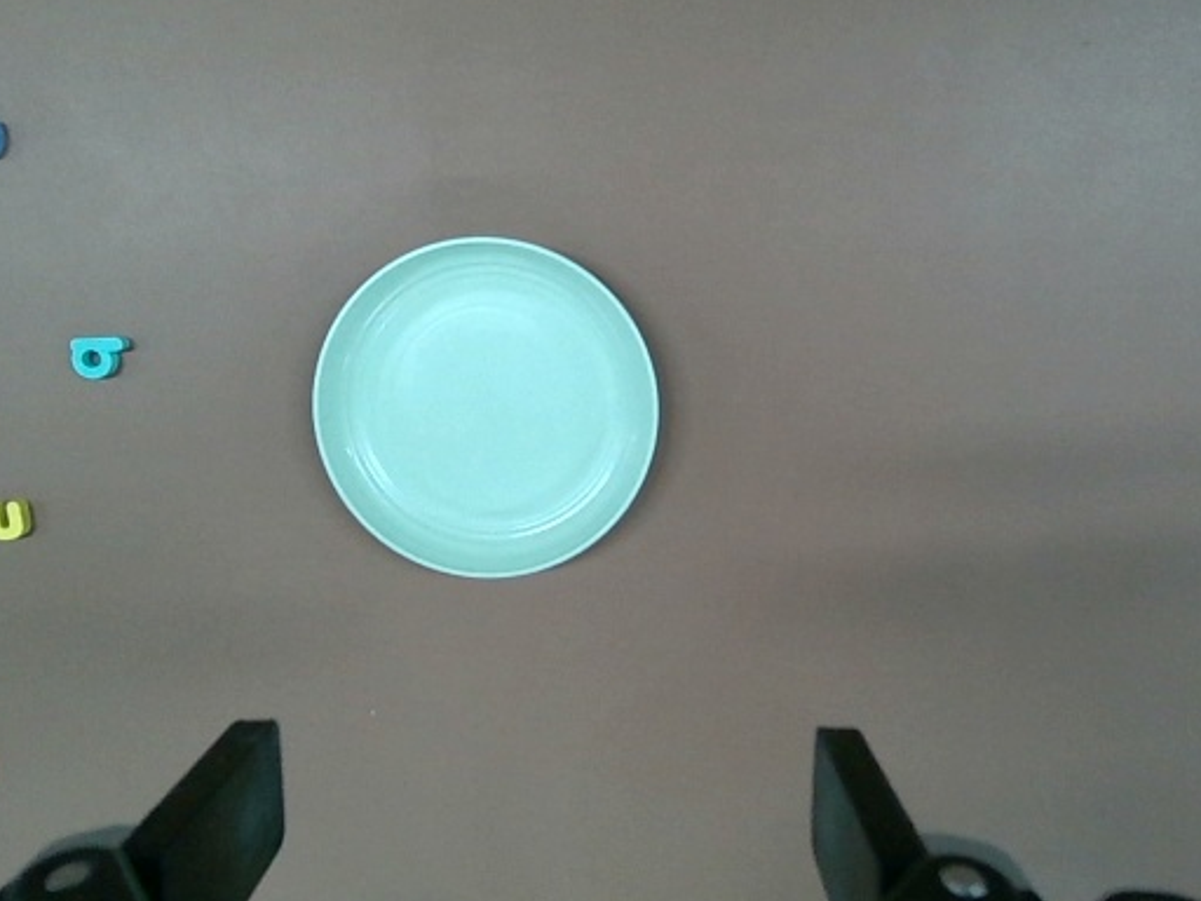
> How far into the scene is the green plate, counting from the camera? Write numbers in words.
fifty-four centimetres
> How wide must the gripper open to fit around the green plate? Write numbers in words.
twenty centimetres
